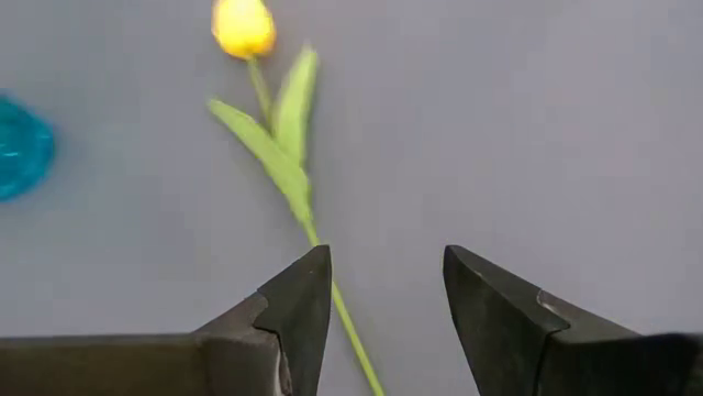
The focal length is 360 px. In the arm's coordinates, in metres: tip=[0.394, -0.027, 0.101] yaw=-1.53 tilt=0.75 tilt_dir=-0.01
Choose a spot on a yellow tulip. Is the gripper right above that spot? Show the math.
Yellow tulip: at (243, 21)
Where the gripper would land: (367, 301)
Offset right in the image ≈ -0.077 m
Offset up in the image ≈ 0.166 m
Image right, in the arm's axes = (cos(yaw), sin(yaw)) = (cos(-1.53), sin(-1.53)) = (0.041, -0.999)
Image up, in the arm's axes = (-sin(yaw), cos(yaw)) = (0.999, 0.041)
Move = offset right × image right + offset up × image up = -0.077 × (0.041, -0.999) + 0.166 × (0.999, 0.041) = (0.163, 0.084) m
New position = tip + move = (0.394, -0.027) + (0.163, 0.084) = (0.557, 0.057) m
Length of the move = √(0.163² + 0.084²) = 0.183 m
Lined up (within 0.02 m)? 0.183 ≥ 0.02, so no
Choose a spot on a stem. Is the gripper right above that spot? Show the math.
Stem: at (311, 231)
Where the gripper would land: (367, 301)
Offset right in the image ≈ -0.032 m
Offset up in the image ≈ 0.039 m
Image right, in the arm's axes = (cos(yaw), sin(yaw)) = (cos(-1.53), sin(-1.53)) = (0.041, -0.999)
Image up, in the arm's axes = (-sin(yaw), cos(yaw)) = (0.999, 0.041)
Move = offset right × image right + offset up × image up = -0.032 × (0.041, -0.999) + 0.039 × (0.999, 0.041) = (0.038, 0.034) m
New position = tip + move = (0.394, -0.027) + (0.038, 0.034) = (0.432, 0.007) m
Length of the move = √(0.038² + 0.034²) = 0.051 m
Lined up (within 0.02 m)? 0.051 ≥ 0.02, so no
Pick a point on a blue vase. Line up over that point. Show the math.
Blue vase: at (25, 131)
Where the gripper would land: (367, 301)
Offset right in the image ≈ -0.204 m
Offset up in the image ≈ 0.097 m
Image right, in the arm's axes = (cos(yaw), sin(yaw)) = (cos(-1.53), sin(-1.53)) = (0.041, -0.999)
Image up, in the arm's axes = (-sin(yaw), cos(yaw)) = (0.999, 0.041)
Move = offset right × image right + offset up × image up = -0.204 × (0.041, -0.999) + 0.097 × (0.999, 0.041) = (0.089, 0.208) m
New position = tip + move = (0.394, -0.027) + (0.089, 0.208) = (0.483, 0.181) m
Length of the move = √(0.089² + 0.208²) = 0.226 m
Lined up before moving (within 0.02 m)? 0.226 ≥ 0.02, so no
